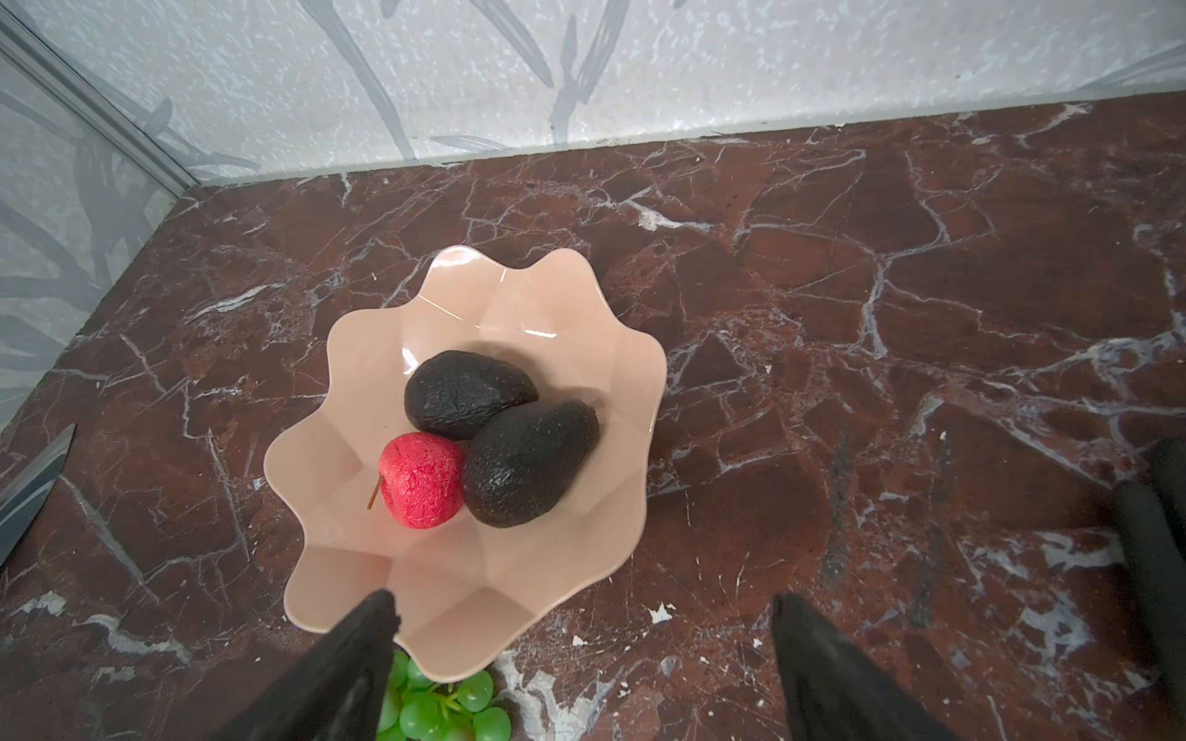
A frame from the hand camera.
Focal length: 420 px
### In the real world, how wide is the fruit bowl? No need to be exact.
Around 24 centimetres across.

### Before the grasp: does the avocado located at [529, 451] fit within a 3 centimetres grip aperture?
nope

